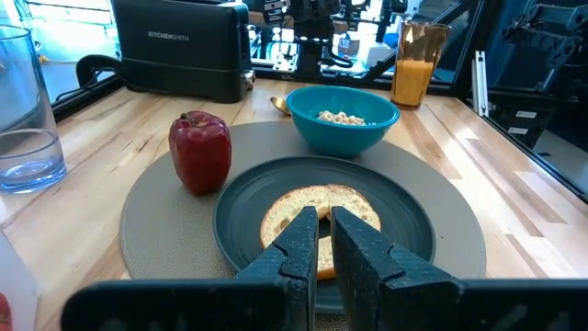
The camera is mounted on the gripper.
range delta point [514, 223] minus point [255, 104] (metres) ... -0.240
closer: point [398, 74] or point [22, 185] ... point [22, 185]
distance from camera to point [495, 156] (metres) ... 0.465
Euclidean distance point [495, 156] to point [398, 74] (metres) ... 0.236
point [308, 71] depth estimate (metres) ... 0.700
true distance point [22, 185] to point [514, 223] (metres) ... 0.522
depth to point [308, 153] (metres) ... 0.422
